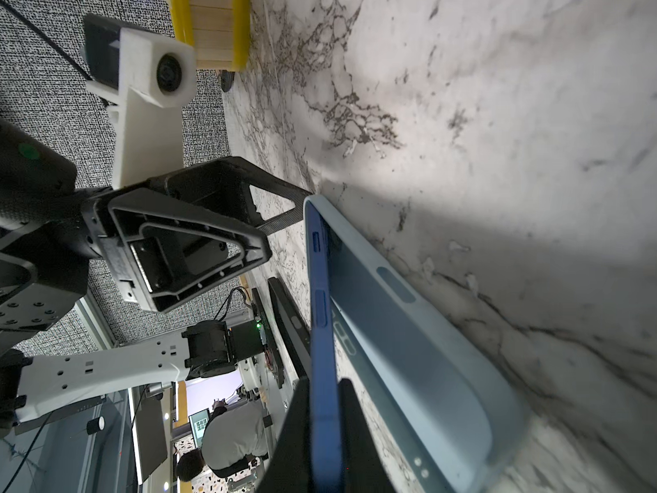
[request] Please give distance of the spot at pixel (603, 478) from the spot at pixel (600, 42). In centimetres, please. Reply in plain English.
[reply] From the spot at pixel (603, 478) to the spot at pixel (600, 42) it is 8.9cm.
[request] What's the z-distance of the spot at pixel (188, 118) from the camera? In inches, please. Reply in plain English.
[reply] From the viewpoint of this photo, the spot at pixel (188, 118) is 23.3in away.
